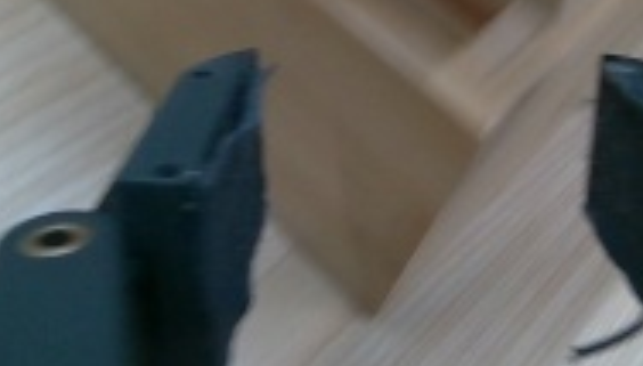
Weighing the point at (610, 213) against the point at (418, 319) for camera distance, the nearer is the point at (610, 213).
The point at (453, 251) is at a depth of 17.5 cm.
Relative to the camera, the point at (241, 210) sits at a depth of 8.2 cm.
Of the point at (473, 251) and the point at (466, 138), the lower depth value goes to the point at (466, 138).
